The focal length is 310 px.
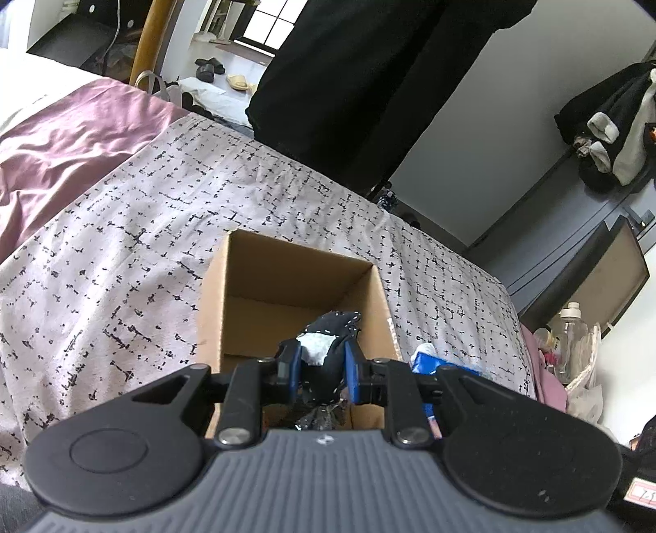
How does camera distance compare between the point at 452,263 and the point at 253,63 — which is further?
the point at 253,63

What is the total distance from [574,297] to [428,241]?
485 mm

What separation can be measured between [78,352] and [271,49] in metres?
3.276

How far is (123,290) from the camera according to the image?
0.826 feet

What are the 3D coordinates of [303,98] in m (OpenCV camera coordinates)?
(-0.054, -0.446, 0.681)

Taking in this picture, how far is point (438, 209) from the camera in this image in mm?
1574

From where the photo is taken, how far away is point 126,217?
30.5 cm

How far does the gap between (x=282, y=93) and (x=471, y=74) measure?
0.928 m

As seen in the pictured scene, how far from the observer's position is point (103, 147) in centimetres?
35.1

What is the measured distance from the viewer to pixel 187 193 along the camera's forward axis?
15.13 inches

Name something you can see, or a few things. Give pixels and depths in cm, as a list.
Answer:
- open cardboard box (286,287): 31.2 cm
- bed (122,245): 28.0 cm
- dark sock (328,349): 14.2 cm

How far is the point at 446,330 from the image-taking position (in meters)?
0.471

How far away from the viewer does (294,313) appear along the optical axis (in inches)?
13.15

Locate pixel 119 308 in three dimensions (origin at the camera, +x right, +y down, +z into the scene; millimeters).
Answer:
(-193, 31, 239)

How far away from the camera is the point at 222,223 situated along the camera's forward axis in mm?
372

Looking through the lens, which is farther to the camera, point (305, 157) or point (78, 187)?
point (305, 157)

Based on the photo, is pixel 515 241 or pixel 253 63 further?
pixel 253 63

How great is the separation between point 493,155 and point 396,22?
1.036 metres
